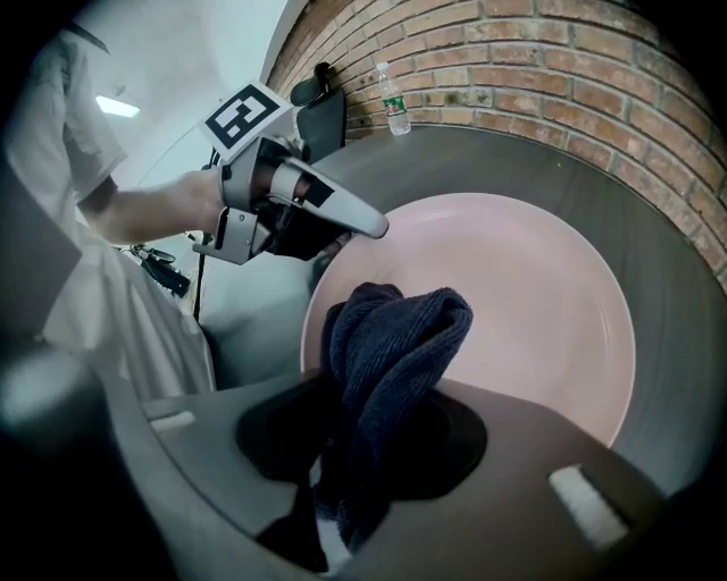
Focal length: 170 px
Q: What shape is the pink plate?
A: Round
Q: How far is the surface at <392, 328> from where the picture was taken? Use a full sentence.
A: The z-distance from the camera to the surface at <392, 328> is 7.1 cm.
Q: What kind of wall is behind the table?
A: A brick wall
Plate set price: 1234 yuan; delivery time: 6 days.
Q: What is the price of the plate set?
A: The plate set costs 1234 yuan.
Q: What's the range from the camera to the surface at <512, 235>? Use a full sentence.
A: The photo places the surface at <512, 235> at a depth of 12.7 cm.
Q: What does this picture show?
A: A gripper holds a dark blue cloth over a pink plate on a dark table, while a person's hand in another gripper device reaches toward the plate's edge.
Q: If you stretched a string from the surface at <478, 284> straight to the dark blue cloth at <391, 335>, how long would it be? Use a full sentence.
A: The vector from the surface at <478, 284> to the dark blue cloth at <391, 335> has a length of 10.8 cm.
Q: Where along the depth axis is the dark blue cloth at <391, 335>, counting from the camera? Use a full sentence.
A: In camera coordinates, the dark blue cloth at <391, 335> has a depth of 6.9 cm.
